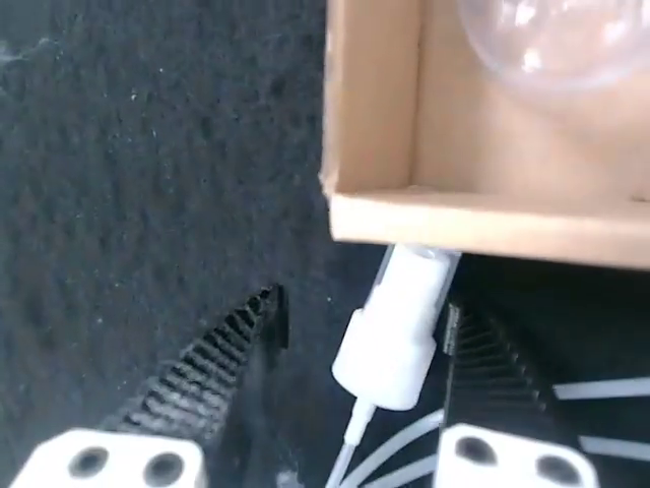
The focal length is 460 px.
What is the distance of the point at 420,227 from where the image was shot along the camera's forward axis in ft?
0.30

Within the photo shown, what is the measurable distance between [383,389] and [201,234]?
0.257ft

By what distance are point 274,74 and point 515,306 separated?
9.7 cm

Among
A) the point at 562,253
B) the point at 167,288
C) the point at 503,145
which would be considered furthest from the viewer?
the point at 167,288

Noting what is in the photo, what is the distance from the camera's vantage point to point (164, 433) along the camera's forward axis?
0.08 metres

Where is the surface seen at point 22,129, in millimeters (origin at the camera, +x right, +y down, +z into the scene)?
(-121, -45, 188)

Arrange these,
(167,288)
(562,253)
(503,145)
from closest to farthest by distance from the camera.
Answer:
1. (562,253)
2. (503,145)
3. (167,288)

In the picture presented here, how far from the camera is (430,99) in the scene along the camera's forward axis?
127mm

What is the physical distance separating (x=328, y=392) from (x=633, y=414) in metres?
0.08

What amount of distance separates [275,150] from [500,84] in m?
0.07

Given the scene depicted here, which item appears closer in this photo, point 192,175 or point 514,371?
point 514,371

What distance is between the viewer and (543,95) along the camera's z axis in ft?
0.37

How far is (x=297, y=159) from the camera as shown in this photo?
0.14 meters

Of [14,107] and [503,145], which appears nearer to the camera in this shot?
[503,145]

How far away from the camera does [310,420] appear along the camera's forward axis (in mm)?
150

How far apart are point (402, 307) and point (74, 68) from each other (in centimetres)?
14.9

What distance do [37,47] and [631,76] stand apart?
0.20 metres

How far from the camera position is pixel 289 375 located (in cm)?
15.0

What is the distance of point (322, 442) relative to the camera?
15.0 cm

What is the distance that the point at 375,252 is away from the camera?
0.14m

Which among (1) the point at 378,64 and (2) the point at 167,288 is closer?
(1) the point at 378,64

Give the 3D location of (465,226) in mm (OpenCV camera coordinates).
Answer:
(28, -3, 88)

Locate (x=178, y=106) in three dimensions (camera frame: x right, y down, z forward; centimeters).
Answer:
(-4.7, -4.5, 15.5)
